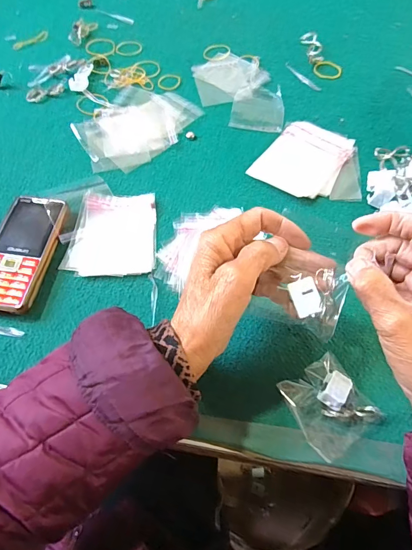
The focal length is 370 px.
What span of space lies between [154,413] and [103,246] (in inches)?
7.83

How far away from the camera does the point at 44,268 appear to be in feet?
1.153

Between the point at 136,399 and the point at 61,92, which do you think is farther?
the point at 61,92

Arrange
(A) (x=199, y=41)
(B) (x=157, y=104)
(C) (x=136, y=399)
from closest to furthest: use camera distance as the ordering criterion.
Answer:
(C) (x=136, y=399) < (B) (x=157, y=104) < (A) (x=199, y=41)

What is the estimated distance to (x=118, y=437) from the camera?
0.233 metres

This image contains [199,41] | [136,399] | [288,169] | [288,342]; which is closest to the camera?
[136,399]

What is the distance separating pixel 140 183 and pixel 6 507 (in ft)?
1.039

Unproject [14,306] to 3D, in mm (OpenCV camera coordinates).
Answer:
(-172, 28, 330)

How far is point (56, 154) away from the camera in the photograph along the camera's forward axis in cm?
44.2

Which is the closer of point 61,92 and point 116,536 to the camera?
point 116,536

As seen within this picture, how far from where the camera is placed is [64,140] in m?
0.450

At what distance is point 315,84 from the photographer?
1.632 feet

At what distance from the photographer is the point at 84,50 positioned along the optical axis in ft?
1.773

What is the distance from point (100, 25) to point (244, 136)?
1.045 ft

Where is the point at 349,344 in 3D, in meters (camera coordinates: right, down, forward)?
(0.128, 0.062, 0.328)

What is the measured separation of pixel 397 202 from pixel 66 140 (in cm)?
38.6

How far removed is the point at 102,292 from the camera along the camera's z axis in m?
0.354

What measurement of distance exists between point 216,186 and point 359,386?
9.86 inches

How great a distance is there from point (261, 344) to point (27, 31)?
58.7cm

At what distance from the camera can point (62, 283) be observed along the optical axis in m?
0.357

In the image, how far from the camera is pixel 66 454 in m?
0.232

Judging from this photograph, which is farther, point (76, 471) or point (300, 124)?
point (300, 124)

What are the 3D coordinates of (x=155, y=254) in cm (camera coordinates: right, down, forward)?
(-5.1, -2.0, 36.9)
